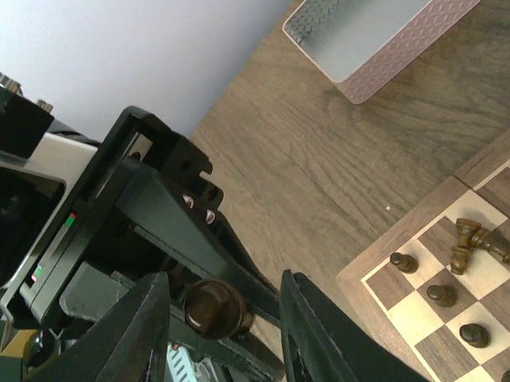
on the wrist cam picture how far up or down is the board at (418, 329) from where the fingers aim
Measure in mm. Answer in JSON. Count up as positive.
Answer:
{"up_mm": -166}
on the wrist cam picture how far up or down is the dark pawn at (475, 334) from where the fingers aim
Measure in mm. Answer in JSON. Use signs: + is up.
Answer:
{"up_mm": -129}
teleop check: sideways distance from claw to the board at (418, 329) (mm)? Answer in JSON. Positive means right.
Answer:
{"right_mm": 156}
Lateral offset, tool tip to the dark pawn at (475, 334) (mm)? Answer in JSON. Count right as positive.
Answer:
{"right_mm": 168}
